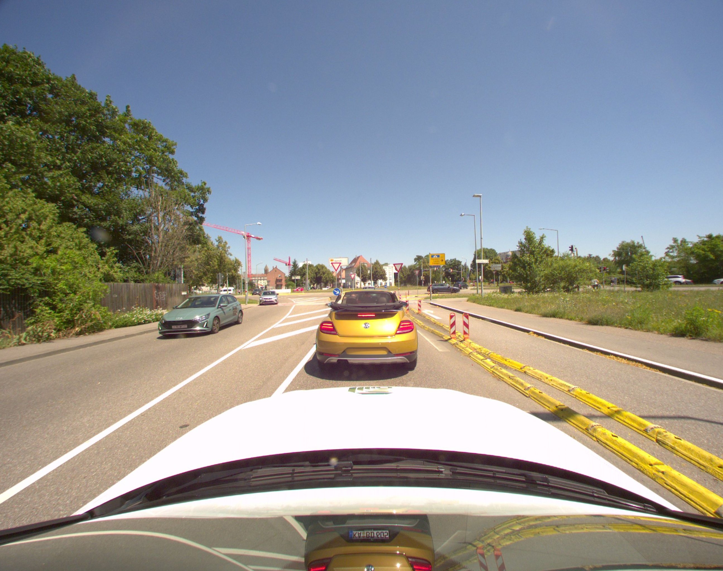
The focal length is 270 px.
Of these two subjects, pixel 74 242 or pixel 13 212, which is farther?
pixel 74 242

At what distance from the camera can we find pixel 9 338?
841 cm

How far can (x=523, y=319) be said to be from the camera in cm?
1022

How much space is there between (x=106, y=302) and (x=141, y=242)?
7623 millimetres

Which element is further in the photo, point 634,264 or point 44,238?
point 634,264

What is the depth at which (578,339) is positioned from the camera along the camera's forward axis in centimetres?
670

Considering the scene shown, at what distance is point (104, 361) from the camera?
20.9ft

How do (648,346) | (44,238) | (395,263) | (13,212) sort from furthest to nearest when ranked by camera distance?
(395,263) > (44,238) > (13,212) > (648,346)

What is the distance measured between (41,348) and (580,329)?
15624mm

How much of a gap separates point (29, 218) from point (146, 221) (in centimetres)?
730

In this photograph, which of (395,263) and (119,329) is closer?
(119,329)

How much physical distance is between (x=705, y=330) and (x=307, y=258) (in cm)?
6939

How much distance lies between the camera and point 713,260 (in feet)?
138

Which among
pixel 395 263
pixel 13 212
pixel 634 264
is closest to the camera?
pixel 13 212

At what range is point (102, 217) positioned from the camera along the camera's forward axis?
1522cm

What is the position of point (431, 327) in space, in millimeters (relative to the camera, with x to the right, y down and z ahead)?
(2314, 1539, 9628)

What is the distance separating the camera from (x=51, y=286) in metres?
9.69

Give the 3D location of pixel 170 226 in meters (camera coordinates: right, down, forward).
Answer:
(-12.80, -3.67, 17.63)

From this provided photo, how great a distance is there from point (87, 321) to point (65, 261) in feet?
14.0

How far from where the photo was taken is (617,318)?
827 centimetres

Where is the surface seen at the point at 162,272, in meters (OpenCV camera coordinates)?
(-12.99, -0.71, 17.19)

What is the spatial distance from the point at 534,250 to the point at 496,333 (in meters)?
18.6

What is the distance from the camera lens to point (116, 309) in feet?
41.6
